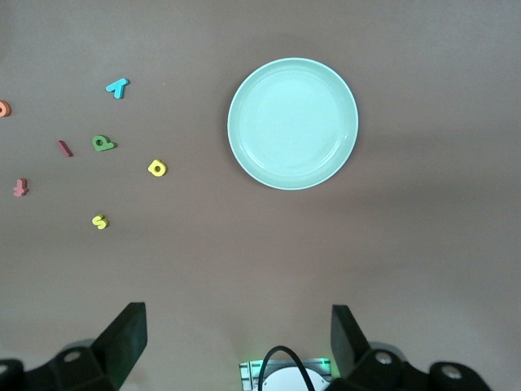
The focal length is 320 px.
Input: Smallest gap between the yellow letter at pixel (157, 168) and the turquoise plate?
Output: 11.6 cm
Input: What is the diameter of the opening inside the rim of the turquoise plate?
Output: 18.8 cm
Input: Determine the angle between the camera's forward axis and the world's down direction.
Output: 20 deg
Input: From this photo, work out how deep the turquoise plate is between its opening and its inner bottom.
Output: 2.0 cm
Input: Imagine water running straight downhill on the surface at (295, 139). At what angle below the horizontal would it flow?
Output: 1 deg
